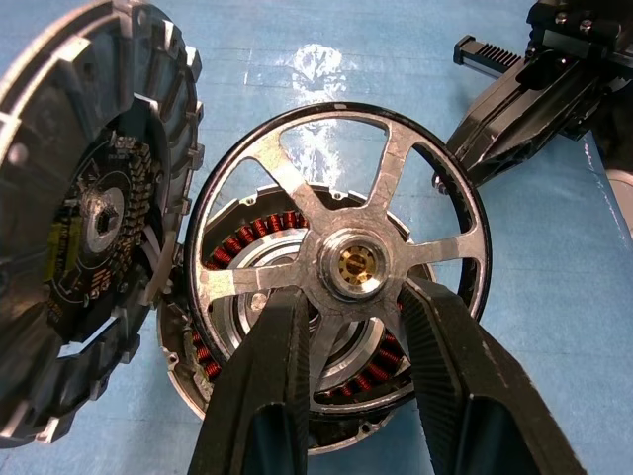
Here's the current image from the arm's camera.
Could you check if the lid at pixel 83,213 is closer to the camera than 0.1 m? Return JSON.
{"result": true}
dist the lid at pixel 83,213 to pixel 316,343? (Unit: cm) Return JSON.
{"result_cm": 6.1}
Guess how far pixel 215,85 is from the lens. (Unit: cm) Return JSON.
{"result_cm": 22.3}
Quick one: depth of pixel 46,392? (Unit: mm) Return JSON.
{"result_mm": 78}
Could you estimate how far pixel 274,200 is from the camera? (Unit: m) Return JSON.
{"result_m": 0.159}
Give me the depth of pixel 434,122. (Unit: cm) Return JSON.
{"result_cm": 21.3}
